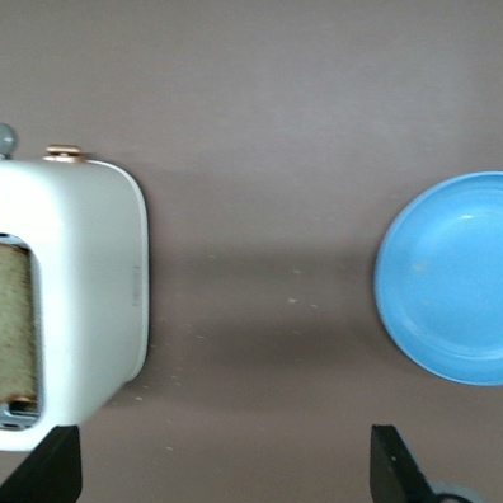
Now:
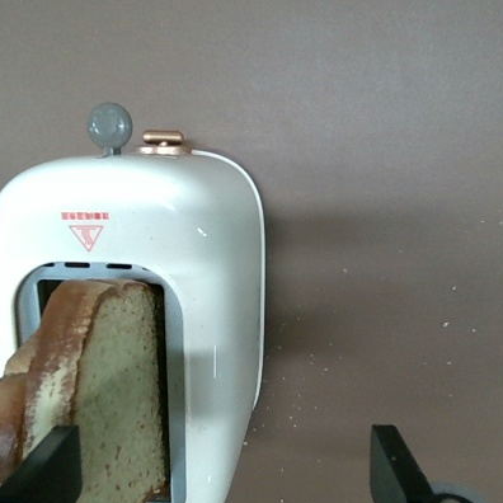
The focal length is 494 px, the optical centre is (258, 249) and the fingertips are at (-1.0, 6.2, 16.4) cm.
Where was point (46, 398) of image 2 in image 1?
out of view
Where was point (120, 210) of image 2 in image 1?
out of view
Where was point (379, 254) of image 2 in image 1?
[238, 244]
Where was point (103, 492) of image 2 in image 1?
out of view
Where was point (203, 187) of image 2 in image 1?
[63, 181]
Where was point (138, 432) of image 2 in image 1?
[4, 348]
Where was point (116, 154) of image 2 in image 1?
[7, 158]
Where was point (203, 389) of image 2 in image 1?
[56, 323]
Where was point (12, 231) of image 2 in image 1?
out of view
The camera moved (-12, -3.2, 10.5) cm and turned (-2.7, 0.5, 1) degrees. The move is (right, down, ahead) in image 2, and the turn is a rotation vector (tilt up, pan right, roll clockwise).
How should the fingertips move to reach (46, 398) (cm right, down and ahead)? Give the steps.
Match in image 1: out of view, so can't triangulate
Depth by eye ≈ 16.9 cm
Right of the camera = (x - centre x) · depth / focal length = (46 - 258) · 16.9 / 494 = -7.3 cm
Down from the camera = (y - centre y) · depth / focal length = (398 - 249) · 16.9 / 494 = 5.1 cm
From the fingertips = (right, down, depth) - fingertips = (-7.3, 5.1, 16.9) - (-1.0, 6.2, 16.4) = (-6.3, -1.1, 0.5) cm
Would closing now pinch that exact spot? no
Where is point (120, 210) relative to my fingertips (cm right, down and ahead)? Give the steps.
Match in image 1: out of view, so can't triangulate
Depth by eye ≈ 23.4 cm
Right of the camera = (x - centre x) · depth / focal length = (120 - 258) · 23.4 / 494 = -6.5 cm
Down from the camera = (y - centre y) · depth / focal length = (210 - 249) · 23.4 / 494 = -1.8 cm
From the fingertips = (right, down, depth) - fingertips = (-6.5, -1.8, 23.4) - (-1.0, 6.2, 16.4) = (-5.5, -8.0, 7.0) cm
Would closing now pinch that exact spot? no
